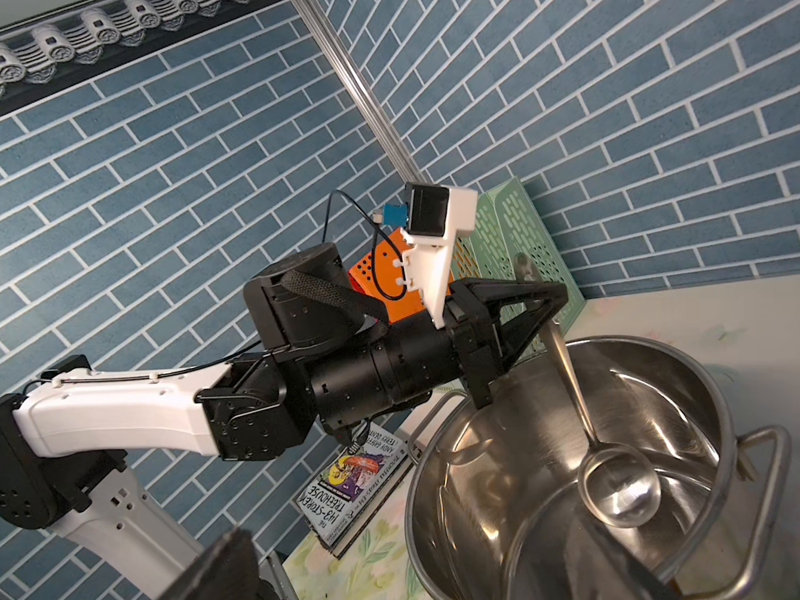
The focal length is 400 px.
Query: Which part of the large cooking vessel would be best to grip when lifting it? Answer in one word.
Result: Handles
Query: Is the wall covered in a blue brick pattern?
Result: Yes, the wall has a blue brick pattern with pale lines.
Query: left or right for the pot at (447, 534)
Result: right
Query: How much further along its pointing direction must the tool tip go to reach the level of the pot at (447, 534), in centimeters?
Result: 18
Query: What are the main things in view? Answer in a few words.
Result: Robot arm, ladle, metal pot, book, perforated baskets, brick-patterned wall
